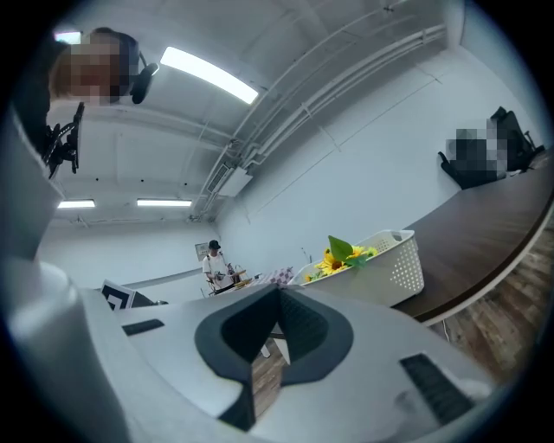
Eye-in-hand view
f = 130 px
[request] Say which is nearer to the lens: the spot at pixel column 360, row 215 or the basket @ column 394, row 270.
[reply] the basket @ column 394, row 270
